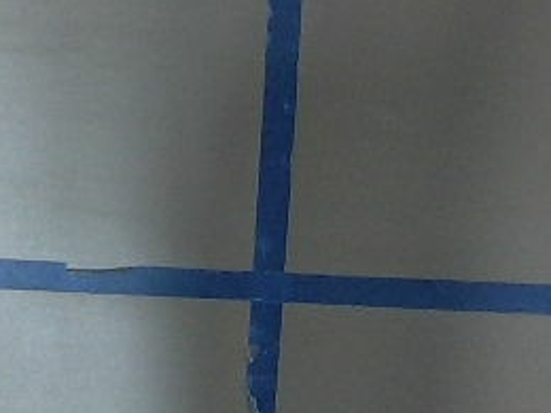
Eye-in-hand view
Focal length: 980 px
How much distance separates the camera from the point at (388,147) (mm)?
Approx. 303 mm
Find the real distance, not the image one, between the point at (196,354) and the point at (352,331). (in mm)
Approx. 51 mm
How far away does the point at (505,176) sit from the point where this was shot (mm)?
Approx. 307 mm
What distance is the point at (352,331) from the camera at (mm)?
Approx. 317 mm
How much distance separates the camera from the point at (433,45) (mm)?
Approx. 296 mm
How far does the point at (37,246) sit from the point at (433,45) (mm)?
Approx. 136 mm
